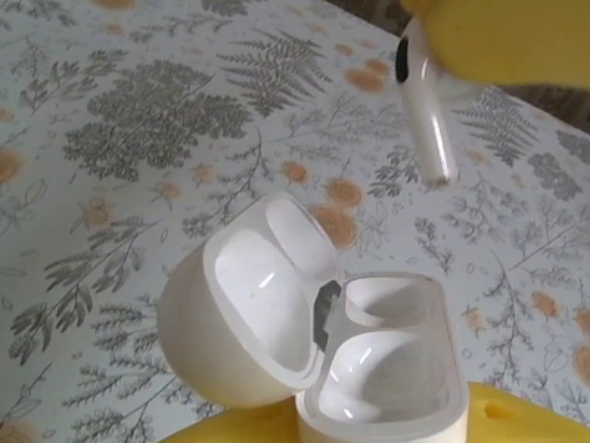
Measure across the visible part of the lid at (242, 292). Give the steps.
True size ~ 2.1 cm
Endpoints: (203, 244), (314, 381)
Size in pixels = sqrt((314 - 203)**2 + (381 - 244)**2) = 176 px
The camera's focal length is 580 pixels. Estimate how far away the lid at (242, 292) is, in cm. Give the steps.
Distance = focal length * true size / size in pixels = 580 * 2.1 / 176 = 6.9 cm
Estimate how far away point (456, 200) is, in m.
0.46
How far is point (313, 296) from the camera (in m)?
0.09
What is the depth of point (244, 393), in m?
0.06
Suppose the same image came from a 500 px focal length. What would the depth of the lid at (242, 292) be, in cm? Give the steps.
Distance = focal length * true size / size in pixels = 500 * 2.1 / 176 = 6.0 cm
